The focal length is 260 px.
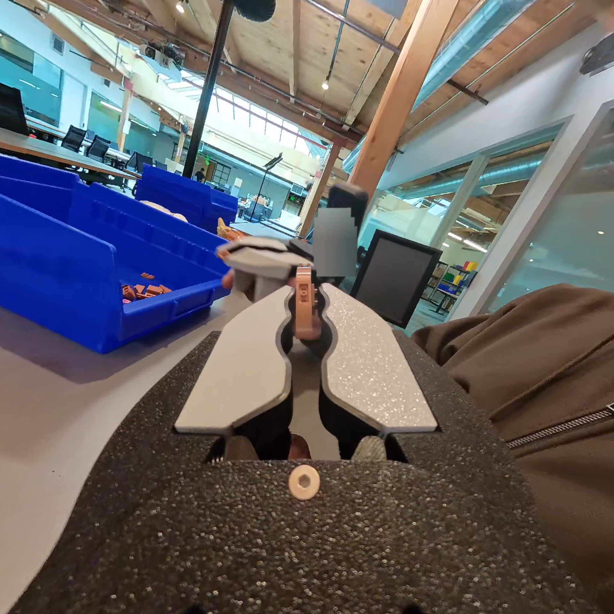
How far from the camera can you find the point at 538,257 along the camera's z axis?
1852 millimetres

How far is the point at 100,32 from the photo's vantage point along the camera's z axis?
15.711 feet

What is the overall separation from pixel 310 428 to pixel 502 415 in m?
0.19

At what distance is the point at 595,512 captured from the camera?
16.7 cm

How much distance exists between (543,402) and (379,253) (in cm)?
79.2

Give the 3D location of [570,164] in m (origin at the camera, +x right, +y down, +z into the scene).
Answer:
(1.805, -0.973, 1.764)

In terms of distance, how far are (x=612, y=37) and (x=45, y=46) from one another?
8.03 metres

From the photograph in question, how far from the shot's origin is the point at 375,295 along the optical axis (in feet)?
3.31

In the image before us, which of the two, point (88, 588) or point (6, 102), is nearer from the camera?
point (88, 588)

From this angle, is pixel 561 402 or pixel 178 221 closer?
pixel 561 402

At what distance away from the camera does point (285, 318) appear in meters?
0.10

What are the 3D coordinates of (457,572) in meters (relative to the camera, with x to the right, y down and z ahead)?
(0.023, 0.041, 0.039)

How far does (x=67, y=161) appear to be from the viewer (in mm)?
1998

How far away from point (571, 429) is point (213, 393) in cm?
29.0

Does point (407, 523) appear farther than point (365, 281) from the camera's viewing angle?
No

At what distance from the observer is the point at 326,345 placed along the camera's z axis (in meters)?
0.10

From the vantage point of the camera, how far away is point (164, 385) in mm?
74
